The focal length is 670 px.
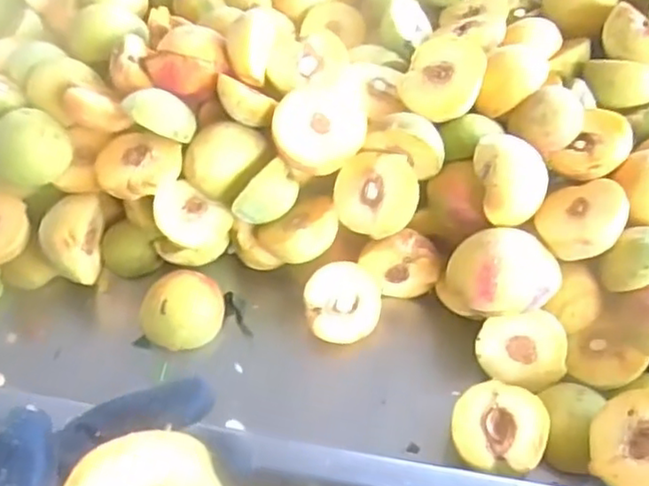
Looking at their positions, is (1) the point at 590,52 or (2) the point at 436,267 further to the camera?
(1) the point at 590,52

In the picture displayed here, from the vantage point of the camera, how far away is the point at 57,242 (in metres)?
0.495

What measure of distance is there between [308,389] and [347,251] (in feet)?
0.354

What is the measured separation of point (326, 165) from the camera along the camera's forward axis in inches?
19.59

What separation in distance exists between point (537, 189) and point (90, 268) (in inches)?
13.49

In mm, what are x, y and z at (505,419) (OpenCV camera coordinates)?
(117, 114, 432)

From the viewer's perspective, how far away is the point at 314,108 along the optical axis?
1.608 feet

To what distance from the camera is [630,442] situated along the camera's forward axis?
1.327ft

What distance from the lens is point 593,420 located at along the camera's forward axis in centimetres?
42.7

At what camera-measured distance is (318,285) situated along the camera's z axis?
1.626 feet

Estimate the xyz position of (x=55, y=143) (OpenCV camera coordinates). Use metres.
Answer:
(-0.203, -0.075, 0.504)

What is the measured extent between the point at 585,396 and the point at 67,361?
1.217ft

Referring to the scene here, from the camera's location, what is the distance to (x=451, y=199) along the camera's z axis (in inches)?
19.70

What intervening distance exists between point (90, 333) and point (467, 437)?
292mm

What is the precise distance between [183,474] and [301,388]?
0.851 feet

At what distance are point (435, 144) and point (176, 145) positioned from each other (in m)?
0.195

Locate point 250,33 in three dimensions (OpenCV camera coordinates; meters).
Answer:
(-0.056, -0.158, 0.503)

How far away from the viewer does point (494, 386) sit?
1.474 feet

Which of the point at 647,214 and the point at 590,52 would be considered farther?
the point at 590,52

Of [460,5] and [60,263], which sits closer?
[60,263]

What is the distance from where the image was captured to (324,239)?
503mm
